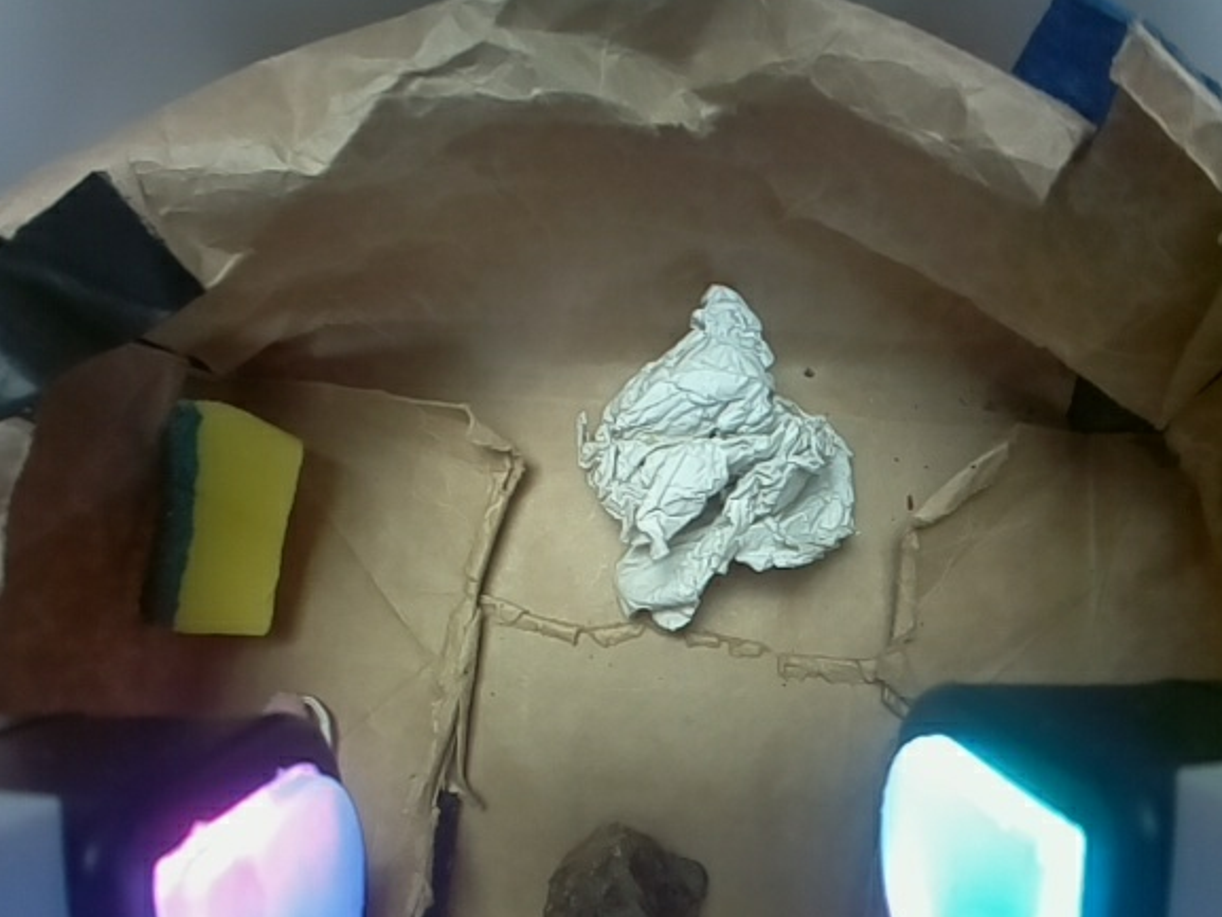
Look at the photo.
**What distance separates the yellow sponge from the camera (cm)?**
about 16.2 centimetres

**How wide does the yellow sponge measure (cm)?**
about 2.9 centimetres

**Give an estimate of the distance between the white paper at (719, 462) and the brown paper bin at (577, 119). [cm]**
about 7.0 centimetres

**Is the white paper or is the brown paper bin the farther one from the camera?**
the white paper

